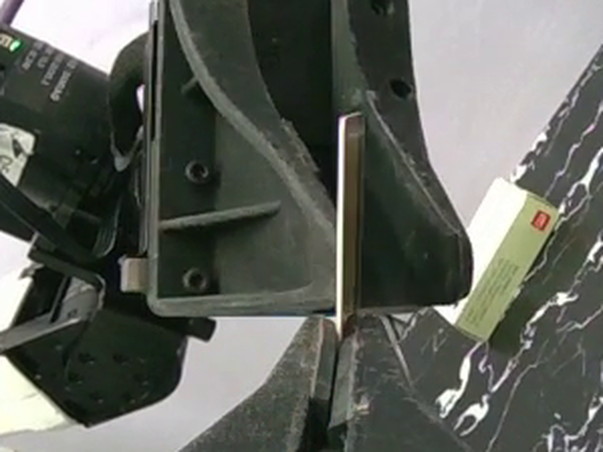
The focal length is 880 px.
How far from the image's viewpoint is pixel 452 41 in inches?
28.10

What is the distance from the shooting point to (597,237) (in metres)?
0.574

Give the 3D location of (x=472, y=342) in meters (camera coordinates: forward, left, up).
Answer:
(0.656, -0.131, -0.088)

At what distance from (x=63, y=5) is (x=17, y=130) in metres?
0.405

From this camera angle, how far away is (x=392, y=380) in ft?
0.353

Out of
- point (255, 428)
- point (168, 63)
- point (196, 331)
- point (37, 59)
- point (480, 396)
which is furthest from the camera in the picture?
point (480, 396)

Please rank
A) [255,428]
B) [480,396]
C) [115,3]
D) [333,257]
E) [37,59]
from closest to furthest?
[255,428], [333,257], [37,59], [480,396], [115,3]

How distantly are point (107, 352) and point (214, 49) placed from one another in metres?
0.165

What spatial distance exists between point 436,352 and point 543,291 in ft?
0.404

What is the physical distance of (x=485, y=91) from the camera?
2.405 ft

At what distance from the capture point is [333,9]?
0.266 metres

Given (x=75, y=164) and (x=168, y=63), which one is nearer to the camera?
(x=168, y=63)

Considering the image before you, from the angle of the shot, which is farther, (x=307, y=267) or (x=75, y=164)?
(x=75, y=164)

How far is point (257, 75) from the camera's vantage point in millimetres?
228

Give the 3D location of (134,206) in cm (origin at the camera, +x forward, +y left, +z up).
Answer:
(33.3, 6.1, 0.7)

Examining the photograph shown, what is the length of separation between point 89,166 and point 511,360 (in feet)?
1.238

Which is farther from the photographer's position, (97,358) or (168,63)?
(97,358)

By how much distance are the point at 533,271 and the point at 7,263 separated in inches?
16.58

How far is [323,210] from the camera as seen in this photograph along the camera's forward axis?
0.619ft

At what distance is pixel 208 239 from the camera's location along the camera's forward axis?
0.237m

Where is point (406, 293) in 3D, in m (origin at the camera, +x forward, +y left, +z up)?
(0.198, -0.024, -0.015)

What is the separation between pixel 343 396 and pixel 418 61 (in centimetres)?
64.0

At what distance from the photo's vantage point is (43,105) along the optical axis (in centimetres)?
30.6
